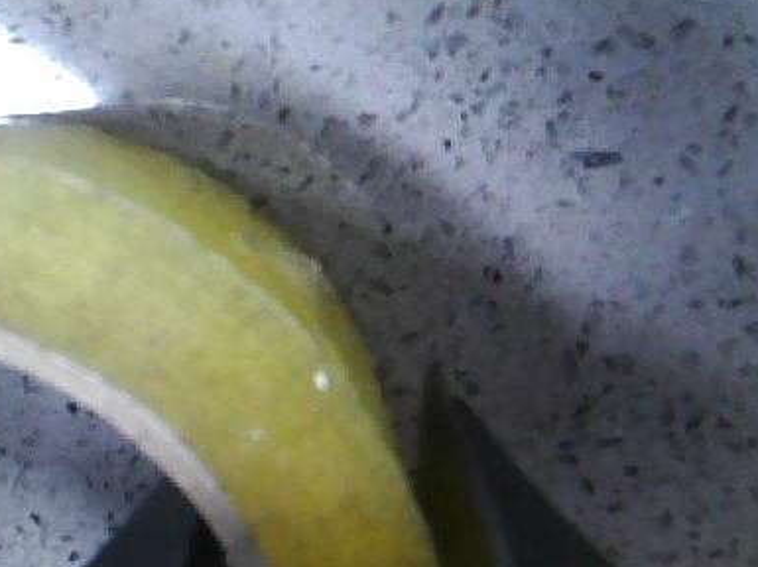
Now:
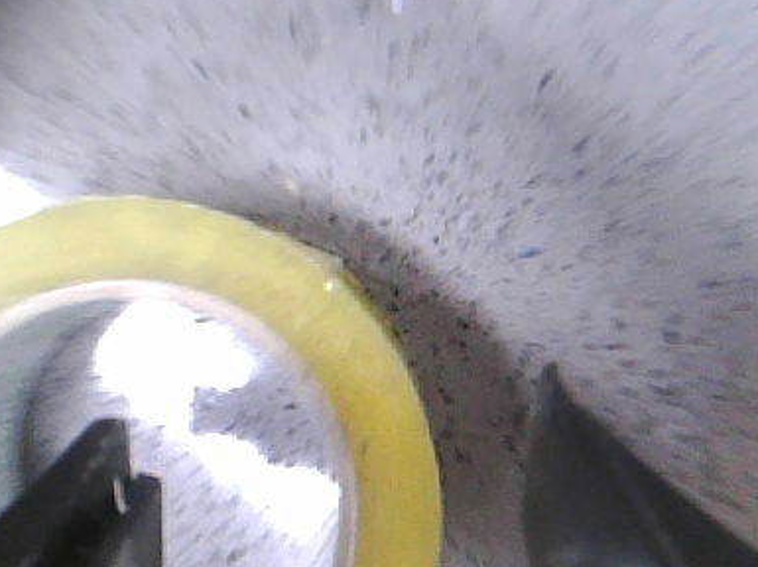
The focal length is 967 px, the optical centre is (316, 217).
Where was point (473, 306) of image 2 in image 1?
[509, 245]
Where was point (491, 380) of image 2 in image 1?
[537, 359]
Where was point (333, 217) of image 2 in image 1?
[284, 111]
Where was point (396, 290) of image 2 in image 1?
[387, 224]
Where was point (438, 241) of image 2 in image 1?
[451, 145]
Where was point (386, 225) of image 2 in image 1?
[369, 122]
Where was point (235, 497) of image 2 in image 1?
hidden
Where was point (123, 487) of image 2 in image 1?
on the gripper
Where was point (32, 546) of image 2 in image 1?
on the gripper
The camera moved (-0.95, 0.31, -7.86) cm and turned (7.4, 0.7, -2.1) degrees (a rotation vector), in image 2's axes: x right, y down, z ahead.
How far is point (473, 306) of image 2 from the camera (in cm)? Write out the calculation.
Match in image 1: (509, 245)
Lens distortion: small
Corrected for the turn = (509, 245) rotated by (-7.4, -0.7, 2.1) degrees = (496, 378)
Disparity in y = 378 - 306 = 72 px
Pixels from centre = 378 - 217 = 161 px
Depth = (focal length * move down - pixels from centre * move ahead) / disparity = (967 * 0.31 - 161 * (-7.86)) / 72 = (299.77 - (-1265.46)) / 72 = 1565.23 / 72 = 21.7 cm
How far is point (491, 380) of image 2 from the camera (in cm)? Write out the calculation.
Match in image 1: (537, 359)
Lens distortion: small
Corrected for the turn = (537, 359) rotated by (-7.4, -0.7, 2.1) degrees = (523, 497)
Disparity in y = 497 - 380 = 117 px
Pixels from centre = 497 - 217 = 280 px
Depth = (focal length * move down - pixels from centre * move ahead) / disparity = (967 * 0.31 - 280 * (-7.86)) / 117 = (299.77 - (-2200.8)) / 117 = 2500.57 / 117 = 21.4 cm
